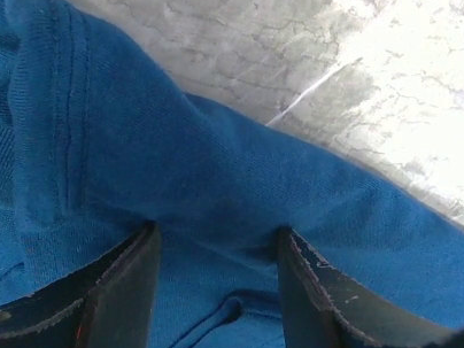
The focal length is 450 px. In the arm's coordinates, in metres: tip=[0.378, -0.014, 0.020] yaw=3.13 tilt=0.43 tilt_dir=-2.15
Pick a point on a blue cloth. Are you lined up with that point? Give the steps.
Blue cloth: at (25, 148)
Where the gripper would land: (217, 236)
Error right in the image ≈ -0.050 m
Error up in the image ≈ 0.041 m
Image right, in the arm's axes = (cos(yaw), sin(yaw)) = (cos(3.13), sin(3.13)) = (-1.000, 0.012)
Image up, in the arm's axes = (-sin(yaw), cos(yaw)) = (-0.012, -1.000)
Move = error right * image right + error up * image up = -0.050 * (-1.000, 0.012) + 0.041 * (-0.012, -1.000) = (0.050, -0.042) m
Target = tip + move = (0.378, -0.014) + (0.050, -0.042) = (0.428, -0.056) m
Length of the move = sqrt(0.050^2 + (-0.042)^2) = 0.065 m
Lined up (within 0.02 m)? 0.065 >= 0.02, so no
